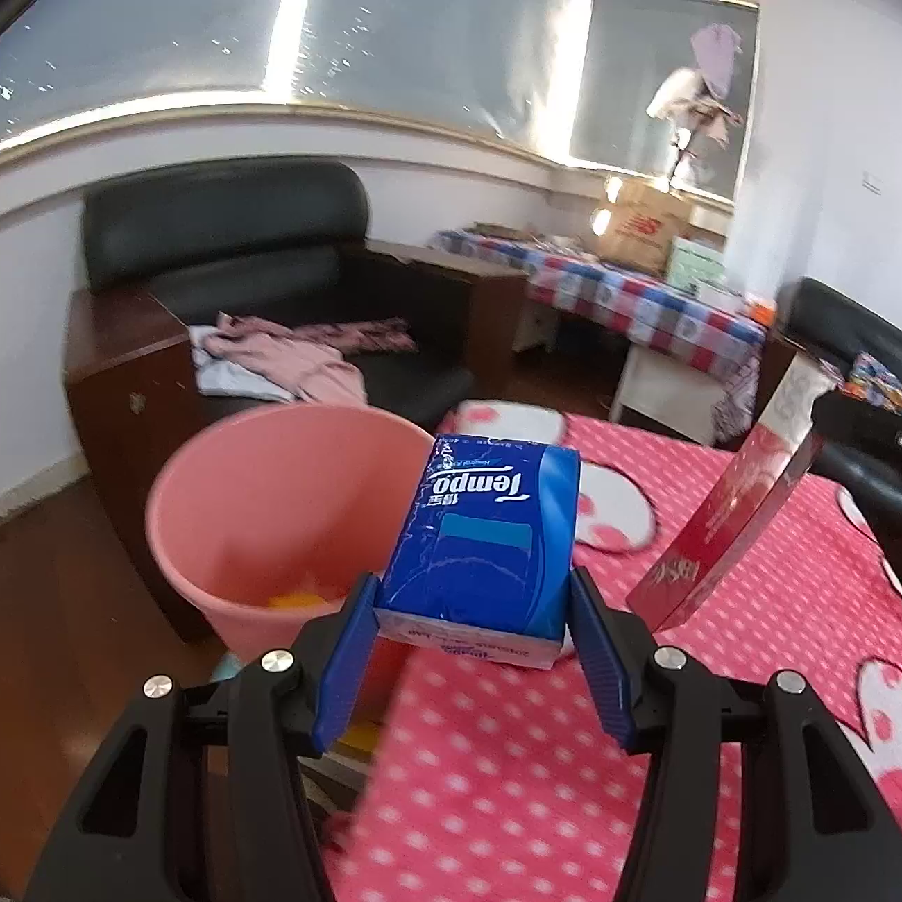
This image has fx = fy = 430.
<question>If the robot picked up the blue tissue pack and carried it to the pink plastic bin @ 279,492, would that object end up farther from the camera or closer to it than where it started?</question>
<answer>farther</answer>
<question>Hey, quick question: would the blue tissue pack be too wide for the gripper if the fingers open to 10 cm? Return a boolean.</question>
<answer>False</answer>
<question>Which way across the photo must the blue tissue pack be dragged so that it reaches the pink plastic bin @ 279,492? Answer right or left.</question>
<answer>left</answer>
